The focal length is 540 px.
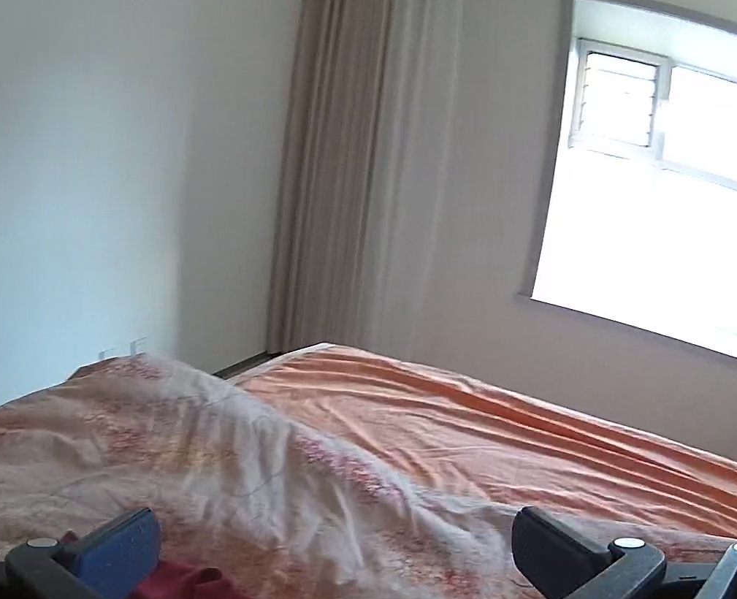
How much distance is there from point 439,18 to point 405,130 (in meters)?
0.667

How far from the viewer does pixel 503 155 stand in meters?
2.656

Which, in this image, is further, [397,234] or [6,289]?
[397,234]

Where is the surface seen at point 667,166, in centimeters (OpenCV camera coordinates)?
(161.9, -77.5, 260.1)

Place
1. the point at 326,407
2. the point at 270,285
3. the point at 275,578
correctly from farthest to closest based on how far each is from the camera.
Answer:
1. the point at 270,285
2. the point at 326,407
3. the point at 275,578

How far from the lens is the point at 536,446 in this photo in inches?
50.76

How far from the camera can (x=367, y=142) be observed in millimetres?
2754

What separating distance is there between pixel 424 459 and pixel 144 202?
1.551 metres

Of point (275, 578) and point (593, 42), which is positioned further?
point (593, 42)

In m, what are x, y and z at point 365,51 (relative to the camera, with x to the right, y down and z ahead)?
(0.000, -1.324, 2.689)

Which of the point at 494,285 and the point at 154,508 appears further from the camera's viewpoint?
the point at 494,285

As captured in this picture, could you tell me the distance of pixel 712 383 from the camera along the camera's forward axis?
2.347 m

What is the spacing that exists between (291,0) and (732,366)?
2969 millimetres

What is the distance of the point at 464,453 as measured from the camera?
1.217m

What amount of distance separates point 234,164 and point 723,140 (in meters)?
2.637

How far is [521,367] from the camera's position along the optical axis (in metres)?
2.716

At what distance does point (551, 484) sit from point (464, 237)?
1.807m

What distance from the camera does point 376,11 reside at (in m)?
2.638

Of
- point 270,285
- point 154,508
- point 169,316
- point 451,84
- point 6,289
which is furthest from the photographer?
point 270,285

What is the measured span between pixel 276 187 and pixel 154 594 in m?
2.612

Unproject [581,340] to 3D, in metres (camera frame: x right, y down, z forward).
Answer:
(1.072, 0.182, 2.593)

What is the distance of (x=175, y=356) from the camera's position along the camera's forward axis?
2435 mm

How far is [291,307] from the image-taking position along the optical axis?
3.058m
